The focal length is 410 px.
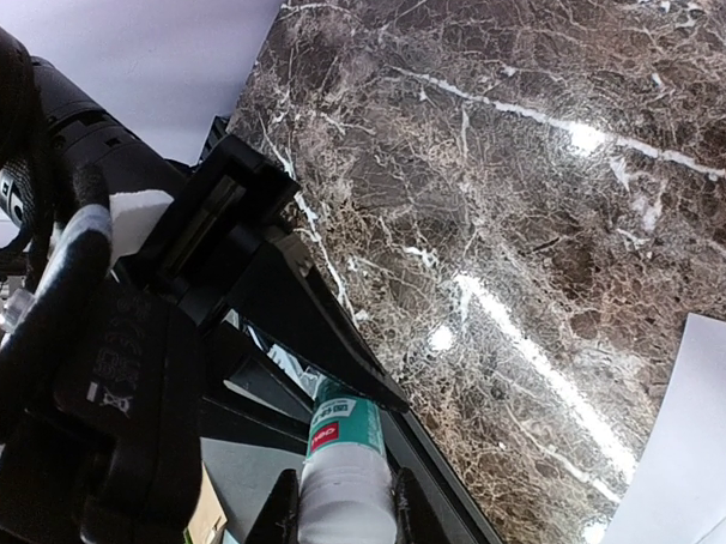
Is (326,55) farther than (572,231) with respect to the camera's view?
Yes

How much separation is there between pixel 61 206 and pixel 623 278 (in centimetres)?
23.8

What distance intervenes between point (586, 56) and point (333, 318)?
8.08 inches

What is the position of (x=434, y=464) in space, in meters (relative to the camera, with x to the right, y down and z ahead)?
(0.050, 0.130, 0.257)

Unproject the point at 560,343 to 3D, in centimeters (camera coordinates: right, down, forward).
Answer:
(10.7, 3.8, 20.3)

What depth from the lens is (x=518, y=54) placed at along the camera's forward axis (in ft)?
0.731

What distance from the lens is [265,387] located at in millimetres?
156

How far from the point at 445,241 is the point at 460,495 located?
16.9 centimetres

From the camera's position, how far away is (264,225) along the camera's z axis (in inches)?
4.65

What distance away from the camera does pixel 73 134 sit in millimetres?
105

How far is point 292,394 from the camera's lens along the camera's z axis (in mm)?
153

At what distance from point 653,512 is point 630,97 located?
0.215 m

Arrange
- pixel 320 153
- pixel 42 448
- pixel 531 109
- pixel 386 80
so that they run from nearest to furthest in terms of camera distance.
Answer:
pixel 42 448 → pixel 531 109 → pixel 386 80 → pixel 320 153

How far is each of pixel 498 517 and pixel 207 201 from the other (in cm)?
24.2

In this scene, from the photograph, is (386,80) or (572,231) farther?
(386,80)

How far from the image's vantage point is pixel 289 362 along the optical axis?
0.380 metres

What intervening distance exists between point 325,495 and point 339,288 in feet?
0.849

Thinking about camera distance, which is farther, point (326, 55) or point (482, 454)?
point (326, 55)

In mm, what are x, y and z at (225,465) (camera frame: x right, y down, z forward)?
(-182, 259, 487)

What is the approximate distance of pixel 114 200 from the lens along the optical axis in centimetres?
7.7

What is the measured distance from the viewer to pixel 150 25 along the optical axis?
40.6cm

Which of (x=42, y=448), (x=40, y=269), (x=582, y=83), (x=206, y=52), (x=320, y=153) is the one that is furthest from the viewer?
(x=206, y=52)

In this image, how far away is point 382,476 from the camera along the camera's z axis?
90mm
